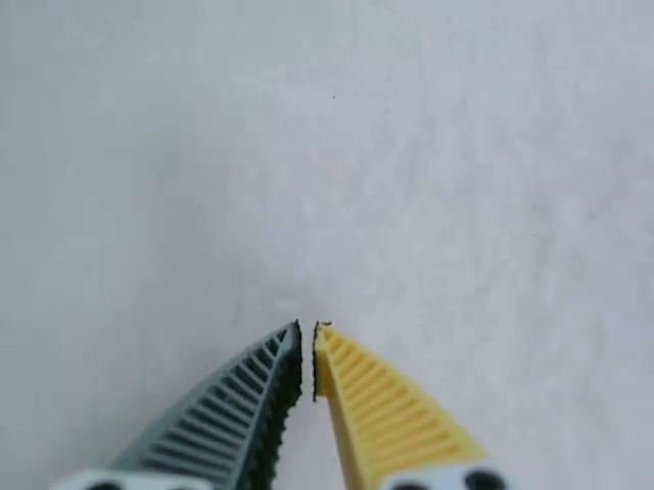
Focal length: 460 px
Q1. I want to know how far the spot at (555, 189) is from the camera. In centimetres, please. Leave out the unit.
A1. 17.8

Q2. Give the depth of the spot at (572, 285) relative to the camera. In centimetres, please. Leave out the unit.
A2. 16.4

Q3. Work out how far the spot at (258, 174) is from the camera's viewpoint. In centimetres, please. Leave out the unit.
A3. 19.3

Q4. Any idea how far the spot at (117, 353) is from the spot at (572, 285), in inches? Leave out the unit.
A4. 6.6

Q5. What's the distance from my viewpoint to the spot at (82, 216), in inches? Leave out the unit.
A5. 7.7

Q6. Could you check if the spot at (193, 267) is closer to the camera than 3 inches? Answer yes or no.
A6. No

